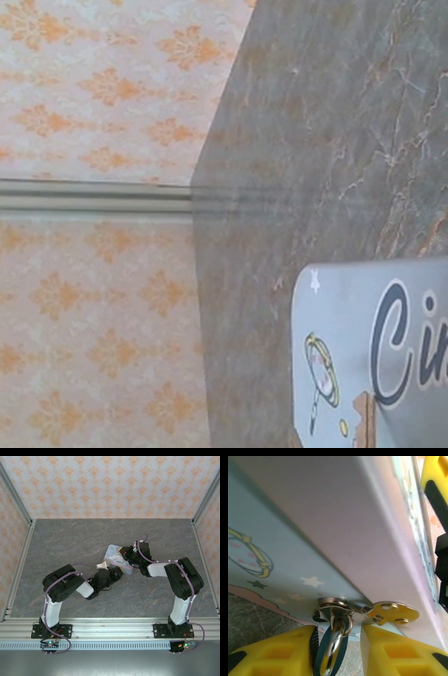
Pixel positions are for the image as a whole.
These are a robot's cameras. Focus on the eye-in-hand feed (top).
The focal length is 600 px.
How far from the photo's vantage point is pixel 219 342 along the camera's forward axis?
0.593 metres

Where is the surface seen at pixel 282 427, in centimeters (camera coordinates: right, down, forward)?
(3.9, 13.9, 40.3)

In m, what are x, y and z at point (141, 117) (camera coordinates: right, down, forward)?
(-0.082, -0.107, 0.653)

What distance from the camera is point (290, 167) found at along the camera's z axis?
0.393 meters

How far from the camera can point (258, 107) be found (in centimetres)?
46.8

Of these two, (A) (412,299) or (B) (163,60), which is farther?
(B) (163,60)

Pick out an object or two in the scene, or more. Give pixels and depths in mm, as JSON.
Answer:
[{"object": "thin brassy key", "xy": [362, 441], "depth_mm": 119}]

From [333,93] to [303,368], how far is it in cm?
20.8

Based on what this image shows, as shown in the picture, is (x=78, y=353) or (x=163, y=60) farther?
(x=78, y=353)

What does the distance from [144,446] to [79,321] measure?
16.6 cm

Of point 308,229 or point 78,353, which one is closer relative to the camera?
point 308,229

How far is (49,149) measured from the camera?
705mm

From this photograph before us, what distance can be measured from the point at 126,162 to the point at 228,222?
226 mm

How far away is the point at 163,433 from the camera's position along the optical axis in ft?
2.328

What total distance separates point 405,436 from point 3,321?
0.688m

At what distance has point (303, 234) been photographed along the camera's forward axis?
1.199ft

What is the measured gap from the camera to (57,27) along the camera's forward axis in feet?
1.723

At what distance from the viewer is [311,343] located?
0.480 feet
